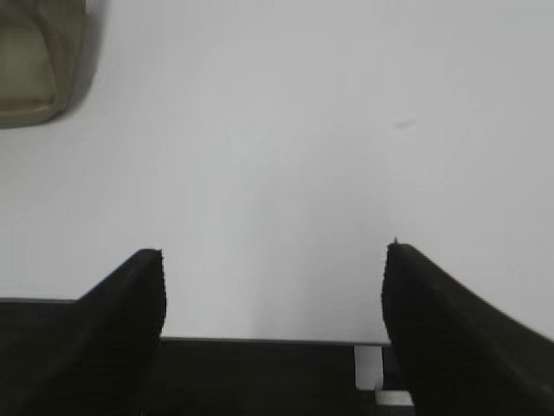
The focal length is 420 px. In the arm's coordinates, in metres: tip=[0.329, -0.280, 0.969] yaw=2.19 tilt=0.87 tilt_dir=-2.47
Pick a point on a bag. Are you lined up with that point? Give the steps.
Bag: pixel (41, 30)
Spot straight below the gripper: (289, 347)
Offset right in the image: about -0.190 m
Offset up in the image: about 0.237 m
Image right, in the arm's axes = (cos(yaw), sin(yaw)) = (cos(2.19), sin(2.19)) = (-0.580, 0.814)
Image up, in the arm's axes = (-sin(yaw), cos(yaw)) = (-0.814, -0.580)
Move = offset right * image right + offset up * image up = -0.190 * (-0.580, 0.814) + 0.237 * (-0.814, -0.580) = (-0.083, -0.292) m
Target = tip + move = (0.329, -0.280) + (-0.083, -0.292) = (0.246, -0.572) m
Distance to move = sqrt((-0.083)^2 + (-0.292)^2) = 0.304 m
Lined up (within 0.02 m)? 0.304 >= 0.02, so no
